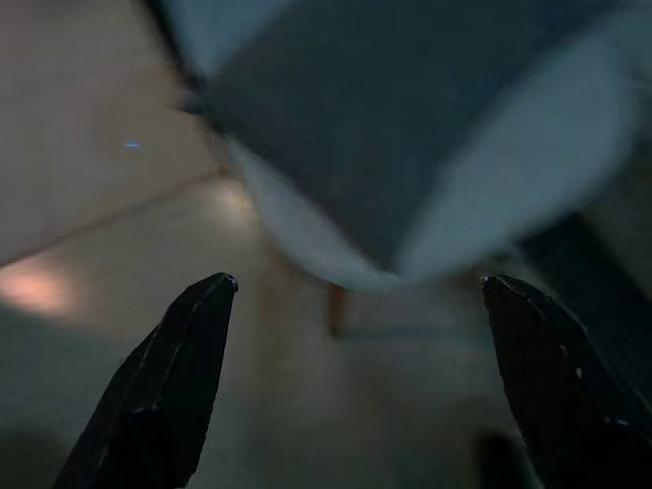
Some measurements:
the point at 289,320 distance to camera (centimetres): 87.1
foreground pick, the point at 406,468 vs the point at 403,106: point at 403,106
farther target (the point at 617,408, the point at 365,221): point at 365,221
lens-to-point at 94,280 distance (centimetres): 89.0
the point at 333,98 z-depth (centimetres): 43.4
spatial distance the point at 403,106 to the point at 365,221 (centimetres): 13.0
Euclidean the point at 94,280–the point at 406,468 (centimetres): 74.8
